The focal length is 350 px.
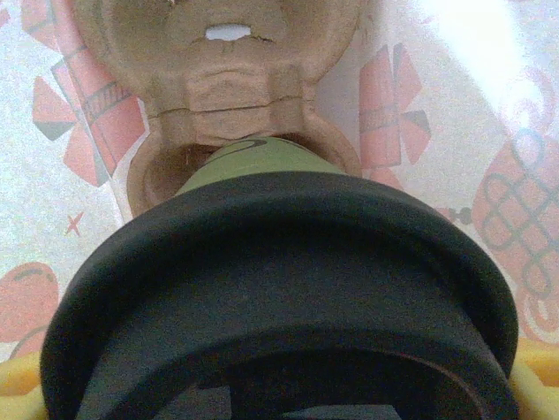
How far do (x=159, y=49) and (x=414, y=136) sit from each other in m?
0.139

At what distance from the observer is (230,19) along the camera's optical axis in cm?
15.8

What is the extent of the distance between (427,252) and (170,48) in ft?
0.469

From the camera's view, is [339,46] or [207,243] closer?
[207,243]

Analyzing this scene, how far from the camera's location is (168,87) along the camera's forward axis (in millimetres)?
146

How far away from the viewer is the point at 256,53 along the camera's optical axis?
0.486ft

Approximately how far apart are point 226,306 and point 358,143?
0.528ft

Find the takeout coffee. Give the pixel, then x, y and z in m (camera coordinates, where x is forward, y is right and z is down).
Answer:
(279, 290), at (0.049, 0.000, 0.011)

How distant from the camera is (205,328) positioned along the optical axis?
0.047 m

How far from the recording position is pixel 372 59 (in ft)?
0.581

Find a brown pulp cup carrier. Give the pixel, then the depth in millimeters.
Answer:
(217, 51), 150 millimeters

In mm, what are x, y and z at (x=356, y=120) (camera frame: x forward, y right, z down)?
(188, 42, -49)

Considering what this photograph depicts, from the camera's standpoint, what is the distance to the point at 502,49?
17.8 centimetres

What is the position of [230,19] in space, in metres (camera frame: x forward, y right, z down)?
(0.157, -0.023, -0.088)

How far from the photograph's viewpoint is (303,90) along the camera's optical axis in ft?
0.498

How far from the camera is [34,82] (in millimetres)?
167

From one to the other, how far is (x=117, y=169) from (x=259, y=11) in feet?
0.353

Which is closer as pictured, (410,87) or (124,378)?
(124,378)

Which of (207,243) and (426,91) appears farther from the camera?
(426,91)
